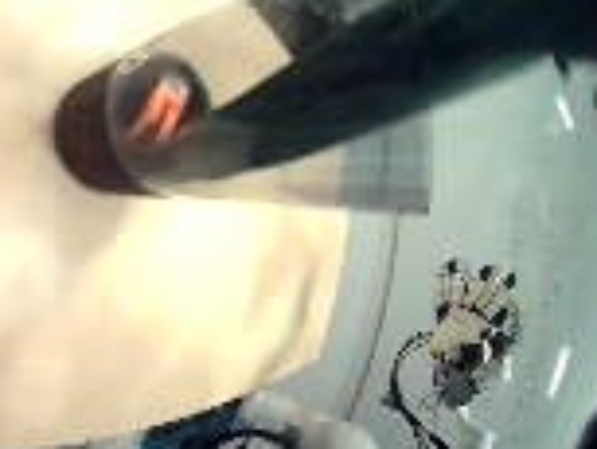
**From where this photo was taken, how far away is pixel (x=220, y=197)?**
It's roughly 17.5 cm from the lens.

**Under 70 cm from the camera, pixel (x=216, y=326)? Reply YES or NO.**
YES

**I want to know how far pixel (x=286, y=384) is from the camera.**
Pixel (x=286, y=384) sits about 153.1 cm away.

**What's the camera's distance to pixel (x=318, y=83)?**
Estimated at 10.1 cm.

